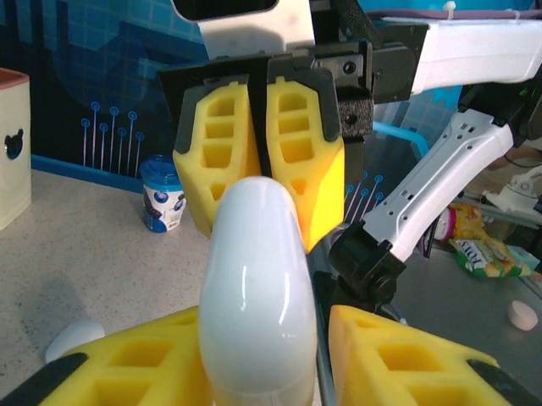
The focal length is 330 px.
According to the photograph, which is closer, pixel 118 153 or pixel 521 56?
pixel 521 56

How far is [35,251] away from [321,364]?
0.41 meters

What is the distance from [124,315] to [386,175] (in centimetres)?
58.0

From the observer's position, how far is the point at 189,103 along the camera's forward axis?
13.0cm

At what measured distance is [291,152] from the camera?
0.369 ft

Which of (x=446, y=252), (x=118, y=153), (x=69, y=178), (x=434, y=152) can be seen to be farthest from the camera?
(x=446, y=252)

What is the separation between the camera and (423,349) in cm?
6.6

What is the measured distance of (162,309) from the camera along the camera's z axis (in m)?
0.42

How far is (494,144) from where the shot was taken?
370mm

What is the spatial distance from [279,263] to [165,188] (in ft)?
1.52

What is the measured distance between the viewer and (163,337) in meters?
0.07

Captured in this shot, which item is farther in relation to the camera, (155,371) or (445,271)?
(445,271)

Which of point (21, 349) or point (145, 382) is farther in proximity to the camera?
point (21, 349)

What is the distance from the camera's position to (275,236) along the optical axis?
0.263ft

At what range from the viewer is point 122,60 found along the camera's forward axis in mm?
614

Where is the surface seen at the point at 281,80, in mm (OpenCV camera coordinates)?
(4, -48, 129)

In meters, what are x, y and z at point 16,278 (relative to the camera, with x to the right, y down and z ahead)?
(-0.314, 0.094, 0.403)

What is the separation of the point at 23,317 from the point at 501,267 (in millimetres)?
865

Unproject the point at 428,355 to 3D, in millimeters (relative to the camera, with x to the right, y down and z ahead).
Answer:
(31, 30, 65)

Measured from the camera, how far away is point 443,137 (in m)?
0.41

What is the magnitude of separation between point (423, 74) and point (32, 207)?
0.58 m

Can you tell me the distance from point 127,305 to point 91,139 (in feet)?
1.38

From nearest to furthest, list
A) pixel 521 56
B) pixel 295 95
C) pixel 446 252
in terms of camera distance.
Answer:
pixel 295 95, pixel 521 56, pixel 446 252
